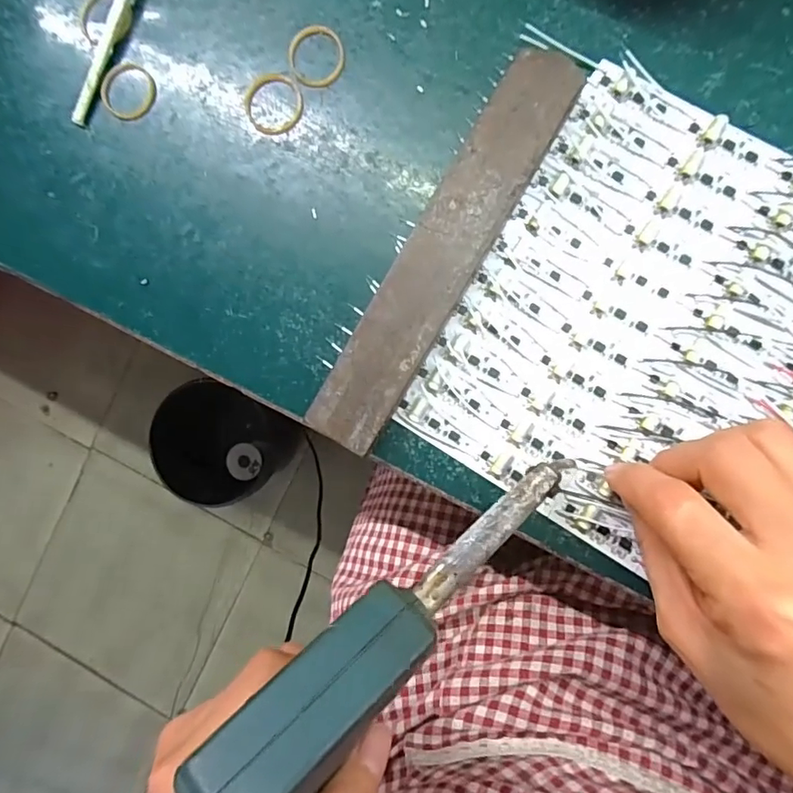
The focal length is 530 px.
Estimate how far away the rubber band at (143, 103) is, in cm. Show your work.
Opposite edges: (128, 61), (128, 122)
Actual span ≈ 3.2 cm
Span in pixels = 122 - 61 = 61 px
Depth = focal length × actual span / span in pixels = 530 × 3.2 / 61 = 27.8 cm
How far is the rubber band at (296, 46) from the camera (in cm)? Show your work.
Opposite edges: (317, 24), (317, 88)
Actual span ≈ 3.2 cm
Span in pixels = 88 - 24 = 64 px
Depth = focal length × actual span / span in pixels = 530 × 3.2 / 64 = 26.5 cm
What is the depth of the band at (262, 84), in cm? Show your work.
Opposite edges: (273, 73), (273, 136)
Actual span ≈ 3.2 cm
Span in pixels = 136 - 73 = 63 px
Depth = focal length × actual span / span in pixels = 530 × 3.2 / 63 = 26.9 cm
